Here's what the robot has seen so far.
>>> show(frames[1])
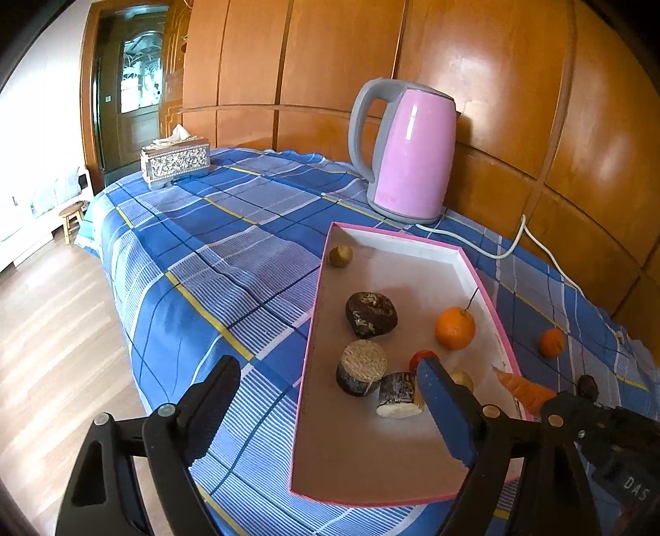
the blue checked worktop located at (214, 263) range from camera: 280 mm.
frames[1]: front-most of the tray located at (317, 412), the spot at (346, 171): The tray located at (317, 412).
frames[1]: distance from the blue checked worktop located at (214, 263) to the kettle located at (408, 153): 329 mm.
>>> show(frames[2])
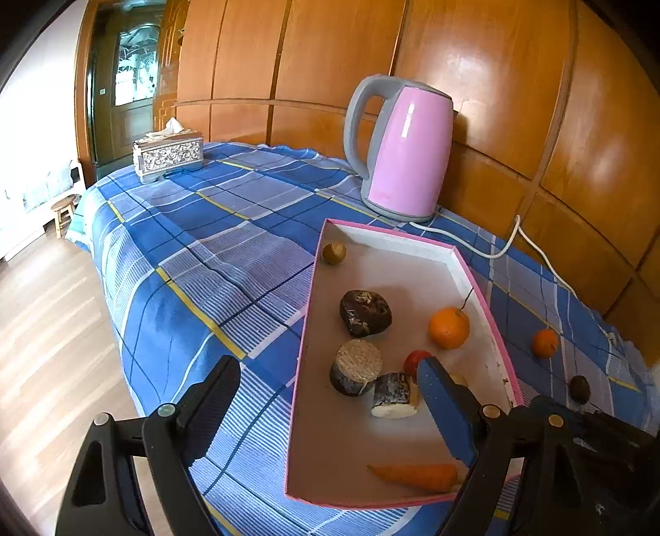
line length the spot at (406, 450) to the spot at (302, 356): 104 mm.
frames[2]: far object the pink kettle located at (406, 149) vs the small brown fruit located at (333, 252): The pink kettle.
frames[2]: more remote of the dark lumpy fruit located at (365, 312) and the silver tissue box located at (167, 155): The silver tissue box.
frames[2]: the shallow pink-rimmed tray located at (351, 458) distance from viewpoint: 143 mm.
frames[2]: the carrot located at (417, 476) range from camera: 122 mm.
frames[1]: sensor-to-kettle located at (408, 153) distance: 350 mm.
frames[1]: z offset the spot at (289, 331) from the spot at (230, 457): 71 mm.
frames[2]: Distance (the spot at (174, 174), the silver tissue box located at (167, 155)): 59 mm.
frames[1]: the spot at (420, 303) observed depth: 268 mm.
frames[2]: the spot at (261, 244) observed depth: 311 mm.
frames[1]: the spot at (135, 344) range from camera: 243 mm.
